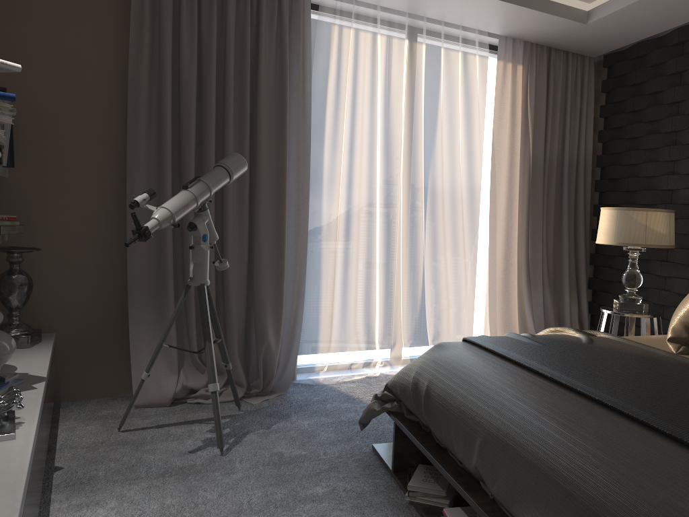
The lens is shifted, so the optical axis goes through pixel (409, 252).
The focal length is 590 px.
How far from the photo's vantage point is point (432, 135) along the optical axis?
4.24 meters

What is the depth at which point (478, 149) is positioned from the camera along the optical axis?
4400 mm

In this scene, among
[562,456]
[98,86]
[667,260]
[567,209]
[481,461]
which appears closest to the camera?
[562,456]

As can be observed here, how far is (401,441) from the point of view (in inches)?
99.6

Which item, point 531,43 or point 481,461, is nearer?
point 481,461

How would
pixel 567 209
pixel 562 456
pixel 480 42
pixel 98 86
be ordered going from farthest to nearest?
pixel 567 209, pixel 480 42, pixel 98 86, pixel 562 456

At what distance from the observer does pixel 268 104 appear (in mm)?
3571

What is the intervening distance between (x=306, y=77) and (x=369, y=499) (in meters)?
2.53

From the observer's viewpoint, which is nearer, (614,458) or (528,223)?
(614,458)

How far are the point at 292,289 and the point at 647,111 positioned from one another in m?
2.82

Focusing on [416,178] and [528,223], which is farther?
[528,223]

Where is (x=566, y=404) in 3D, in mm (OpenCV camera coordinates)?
(468, 453, 1770)

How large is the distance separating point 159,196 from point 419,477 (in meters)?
2.11

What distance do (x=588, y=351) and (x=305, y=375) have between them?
2180 millimetres

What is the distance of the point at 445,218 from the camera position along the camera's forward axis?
4356 mm

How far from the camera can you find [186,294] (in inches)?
113

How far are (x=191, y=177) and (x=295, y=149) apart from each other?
652 millimetres

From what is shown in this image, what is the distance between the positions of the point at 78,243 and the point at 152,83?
975 mm

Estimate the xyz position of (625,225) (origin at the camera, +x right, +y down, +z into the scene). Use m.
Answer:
(1.28, -0.16, 3.51)

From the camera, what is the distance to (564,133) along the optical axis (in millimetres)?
4801

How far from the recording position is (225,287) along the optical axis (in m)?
3.44

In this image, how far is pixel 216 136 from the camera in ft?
11.5

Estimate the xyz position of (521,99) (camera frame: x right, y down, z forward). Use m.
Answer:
(0.87, -1.19, 4.60)
